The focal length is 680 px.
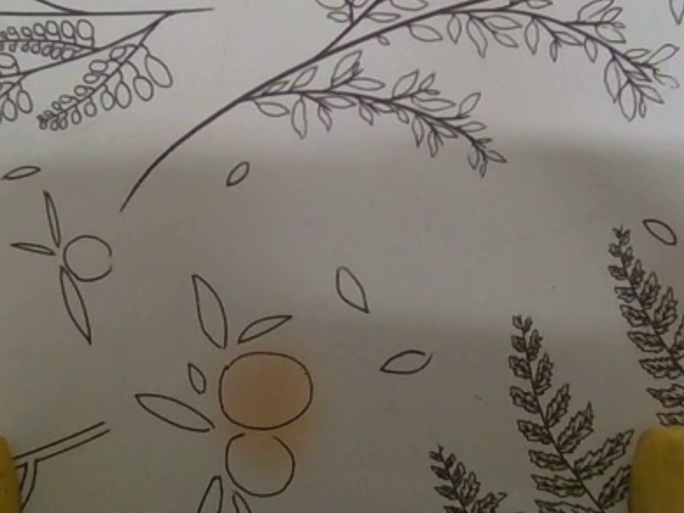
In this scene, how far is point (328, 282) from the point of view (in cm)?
9.4

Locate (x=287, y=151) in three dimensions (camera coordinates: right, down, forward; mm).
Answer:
(-7, -15, 93)

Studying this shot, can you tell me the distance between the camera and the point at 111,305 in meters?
0.094

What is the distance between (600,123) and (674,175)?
12 millimetres

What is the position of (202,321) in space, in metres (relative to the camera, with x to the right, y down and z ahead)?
(-0.019, 0.009, 0.094)

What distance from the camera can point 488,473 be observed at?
9.5 cm

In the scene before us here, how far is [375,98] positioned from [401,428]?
0.045 m

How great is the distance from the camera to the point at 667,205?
0.093 metres

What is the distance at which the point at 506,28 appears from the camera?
9.2 cm

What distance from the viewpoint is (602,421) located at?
0.311 ft

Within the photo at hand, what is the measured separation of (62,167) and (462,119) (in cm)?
5.6

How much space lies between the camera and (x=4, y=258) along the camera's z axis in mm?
94

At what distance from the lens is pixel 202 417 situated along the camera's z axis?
9.5 centimetres

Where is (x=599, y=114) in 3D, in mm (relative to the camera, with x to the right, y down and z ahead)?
(35, -19, 92)

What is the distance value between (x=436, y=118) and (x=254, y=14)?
0.095 feet

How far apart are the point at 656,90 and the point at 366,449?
6.3cm

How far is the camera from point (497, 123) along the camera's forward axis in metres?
0.092

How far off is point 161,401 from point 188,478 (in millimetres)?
11
